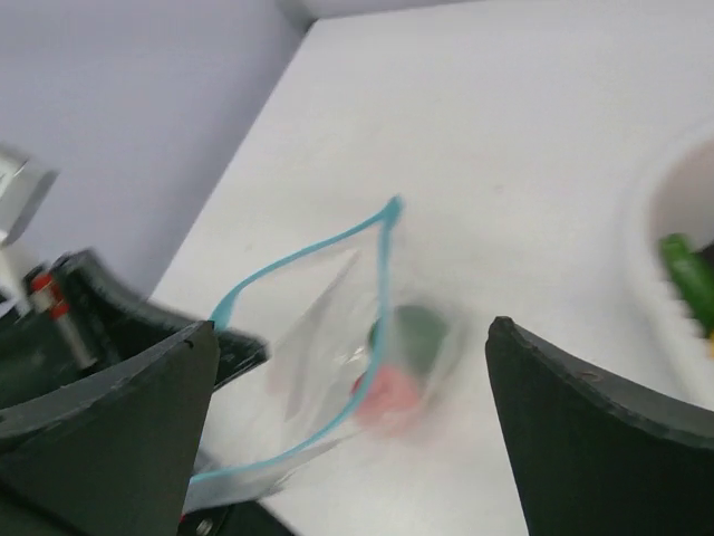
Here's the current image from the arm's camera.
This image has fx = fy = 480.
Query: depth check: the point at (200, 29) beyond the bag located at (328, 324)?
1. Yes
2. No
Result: 1.
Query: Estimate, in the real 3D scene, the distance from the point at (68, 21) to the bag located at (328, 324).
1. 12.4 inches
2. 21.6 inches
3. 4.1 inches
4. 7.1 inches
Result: 2.
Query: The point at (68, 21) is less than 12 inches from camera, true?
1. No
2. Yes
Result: 1.
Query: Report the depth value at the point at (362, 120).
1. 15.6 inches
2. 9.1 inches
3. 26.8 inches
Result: 3.
